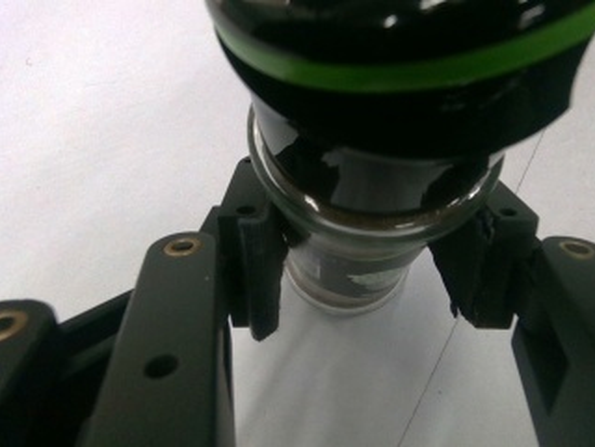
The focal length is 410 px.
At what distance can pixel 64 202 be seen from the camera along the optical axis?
0.151m

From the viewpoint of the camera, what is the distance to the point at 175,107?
0.164m

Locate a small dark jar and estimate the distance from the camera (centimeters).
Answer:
[356,200], 5.1 centimeters

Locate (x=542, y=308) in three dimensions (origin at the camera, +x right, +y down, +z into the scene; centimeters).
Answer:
(3.3, 1.1, 5.1)

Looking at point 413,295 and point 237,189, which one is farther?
point 413,295

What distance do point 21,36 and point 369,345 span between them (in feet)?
0.620

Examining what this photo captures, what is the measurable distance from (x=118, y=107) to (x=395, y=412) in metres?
0.150

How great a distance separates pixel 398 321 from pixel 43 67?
17.2 centimetres

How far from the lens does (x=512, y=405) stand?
0.119 metres

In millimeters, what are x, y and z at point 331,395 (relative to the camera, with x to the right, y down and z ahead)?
(11, 53, 123)

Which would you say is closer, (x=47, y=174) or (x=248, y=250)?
(x=248, y=250)

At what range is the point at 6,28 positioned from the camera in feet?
0.593

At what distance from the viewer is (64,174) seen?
6.10 inches

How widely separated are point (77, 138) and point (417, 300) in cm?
13.9

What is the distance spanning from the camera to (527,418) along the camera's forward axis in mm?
117

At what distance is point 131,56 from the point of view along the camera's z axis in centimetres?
17.3

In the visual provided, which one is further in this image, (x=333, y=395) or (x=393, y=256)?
(x=333, y=395)

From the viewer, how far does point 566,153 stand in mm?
149
